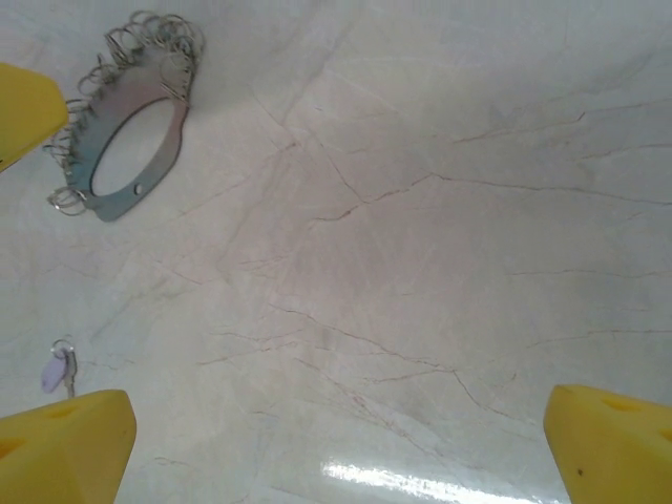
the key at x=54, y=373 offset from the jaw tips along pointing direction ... 19.8 centimeters
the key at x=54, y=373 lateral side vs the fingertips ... left
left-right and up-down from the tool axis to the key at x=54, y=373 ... left 23.9 centimeters; down 17.3 centimeters
